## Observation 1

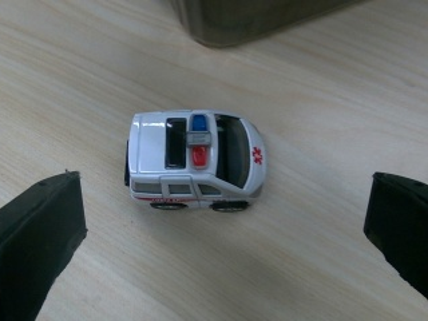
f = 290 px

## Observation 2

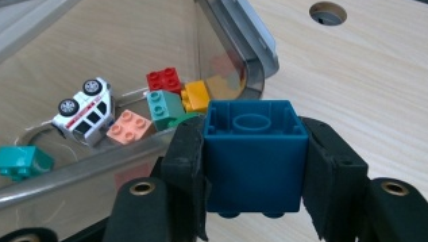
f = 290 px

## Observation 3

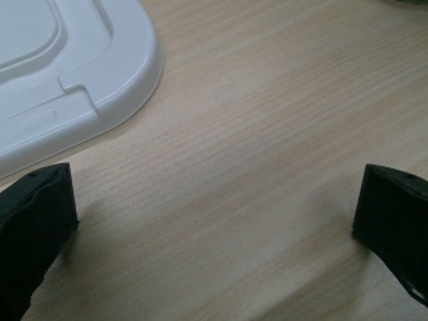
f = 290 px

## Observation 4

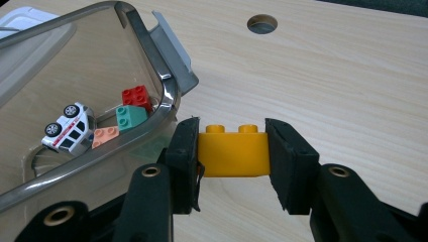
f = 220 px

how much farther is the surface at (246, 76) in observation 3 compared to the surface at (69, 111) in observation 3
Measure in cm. 2.8 cm
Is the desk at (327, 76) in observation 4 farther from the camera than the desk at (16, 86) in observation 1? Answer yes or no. Yes
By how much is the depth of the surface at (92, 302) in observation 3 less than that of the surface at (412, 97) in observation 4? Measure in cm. 18.2 cm
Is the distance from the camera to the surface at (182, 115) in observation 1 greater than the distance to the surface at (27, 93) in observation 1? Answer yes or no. No
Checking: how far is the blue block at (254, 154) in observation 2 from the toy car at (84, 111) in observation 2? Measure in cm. 22.4 cm
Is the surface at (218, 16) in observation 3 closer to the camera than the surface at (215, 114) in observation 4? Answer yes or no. Yes
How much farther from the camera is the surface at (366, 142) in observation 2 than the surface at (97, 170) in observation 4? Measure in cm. 13.8 cm
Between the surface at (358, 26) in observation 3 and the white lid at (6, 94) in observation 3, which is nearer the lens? The white lid at (6, 94) in observation 3
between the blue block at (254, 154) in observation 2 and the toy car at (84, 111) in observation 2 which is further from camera The toy car
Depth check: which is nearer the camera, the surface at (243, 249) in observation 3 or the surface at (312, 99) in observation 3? The surface at (243, 249) in observation 3
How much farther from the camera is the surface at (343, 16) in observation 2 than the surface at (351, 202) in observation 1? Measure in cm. 25.1 cm
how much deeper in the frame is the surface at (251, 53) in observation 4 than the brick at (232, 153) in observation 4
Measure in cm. 24.3 cm
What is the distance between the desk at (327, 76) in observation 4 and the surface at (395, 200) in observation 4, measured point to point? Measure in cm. 16.6 cm
